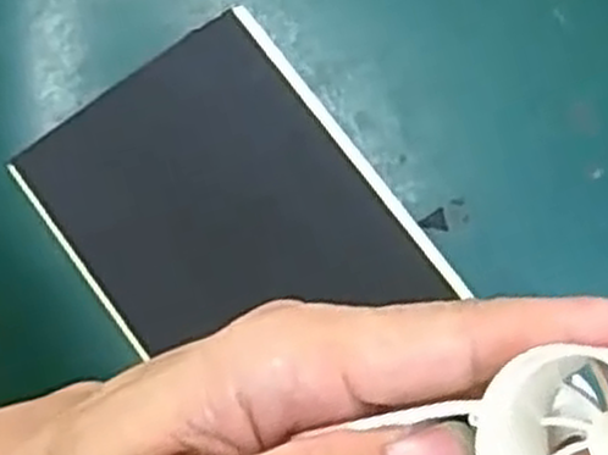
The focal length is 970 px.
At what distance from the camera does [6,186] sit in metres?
0.399

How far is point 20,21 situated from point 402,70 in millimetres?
156

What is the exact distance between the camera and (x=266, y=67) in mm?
377

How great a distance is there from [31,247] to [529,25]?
8.52 inches

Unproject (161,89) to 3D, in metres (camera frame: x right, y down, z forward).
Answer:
(-0.054, -0.054, 0.381)

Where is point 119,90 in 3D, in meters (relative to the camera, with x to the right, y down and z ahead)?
(-0.071, -0.054, 0.385)

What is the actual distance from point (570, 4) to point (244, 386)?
233mm

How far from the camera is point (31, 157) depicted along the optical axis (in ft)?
1.258

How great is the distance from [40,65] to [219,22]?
73mm

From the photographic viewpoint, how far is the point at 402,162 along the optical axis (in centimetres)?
36.8

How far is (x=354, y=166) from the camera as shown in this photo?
362mm

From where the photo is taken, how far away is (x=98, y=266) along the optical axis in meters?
0.372

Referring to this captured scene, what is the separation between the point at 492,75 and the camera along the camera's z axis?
1.207 feet

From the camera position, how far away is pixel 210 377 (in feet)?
0.691

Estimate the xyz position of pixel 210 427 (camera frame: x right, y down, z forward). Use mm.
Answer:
(-19, 41, 208)

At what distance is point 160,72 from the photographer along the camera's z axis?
384mm
